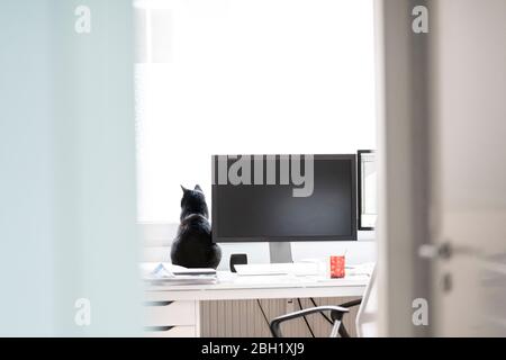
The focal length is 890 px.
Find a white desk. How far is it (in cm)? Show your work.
Location: (233, 286)
Edge pixels: (147, 311), (368, 277)
Size in pixels = √((368 - 147)² + (311 - 277)²) = 224 px
True size ≈ 94.6 cm
Depth = focal length × true size / size in pixels = 890 × 94.6 / 224 = 375.9 cm
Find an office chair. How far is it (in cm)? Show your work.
Location: (334, 314)
Edge pixels: (270, 329), (370, 306)
Size in pixels = √((370 - 270)² + (329 - 306)²) = 103 px
True size ≈ 39.9 cm
Depth = focal length × true size / size in pixels = 890 × 39.9 / 103 = 344.8 cm
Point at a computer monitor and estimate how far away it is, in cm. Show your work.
Location: (283, 199)
Edge pixels: (213, 200), (355, 198)
Size in pixels = √((355 - 213)² + (200 - 198)²) = 142 px
True size ≈ 66.7 cm
Depth = focal length × true size / size in pixels = 890 × 66.7 / 142 = 418.0 cm
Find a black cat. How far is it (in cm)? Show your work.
Location: (195, 234)
Edge pixels: (195, 187), (197, 267)
Size in pixels = √((197 - 195)² + (267 - 187)²) = 80 px
True size ≈ 36.8 cm
Depth = focal length × true size / size in pixels = 890 × 36.8 / 80 = 409.4 cm
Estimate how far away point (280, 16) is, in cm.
449.7
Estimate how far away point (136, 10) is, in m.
2.67
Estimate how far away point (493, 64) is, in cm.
271.5
